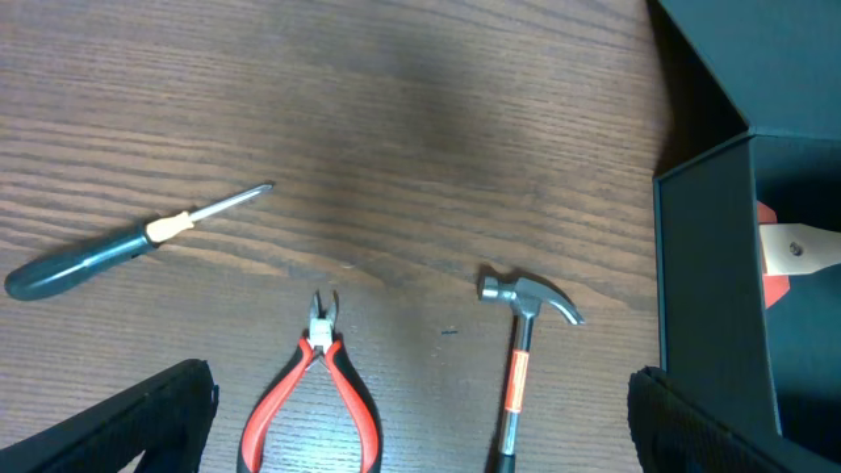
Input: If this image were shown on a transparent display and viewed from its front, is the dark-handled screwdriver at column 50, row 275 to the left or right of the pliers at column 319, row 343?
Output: Left.
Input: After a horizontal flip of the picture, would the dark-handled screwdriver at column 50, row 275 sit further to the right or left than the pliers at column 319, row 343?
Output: Right.
